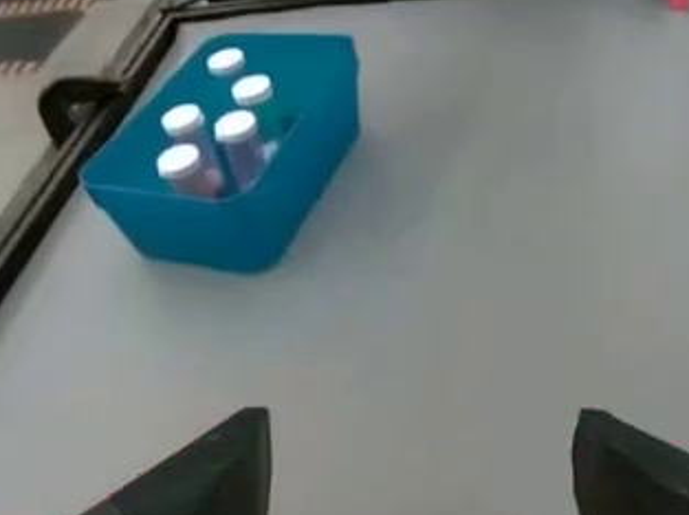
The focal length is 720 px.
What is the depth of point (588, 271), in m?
0.415
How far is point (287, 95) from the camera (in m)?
0.544
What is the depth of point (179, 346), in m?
0.445
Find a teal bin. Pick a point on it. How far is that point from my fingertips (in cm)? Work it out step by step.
Where the fingertips would meet: at (424, 439), depth ≈ 11.0 cm
Teal bin: at (232, 232), depth ≈ 43.7 cm
Ahead = object depth − fingertip depth = 43.7 − 11.0 = 32.7 cm
Right of the fingertips ≈ -8.7 cm
Down from the fingertips ≈ -7.0 cm
Distance = √(ahead² + right² + down²) = √(32.7² + (-8.7)² + (-7.0)²) = 34.6 cm
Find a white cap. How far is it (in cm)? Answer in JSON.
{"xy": [236, 124], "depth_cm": 46.9}
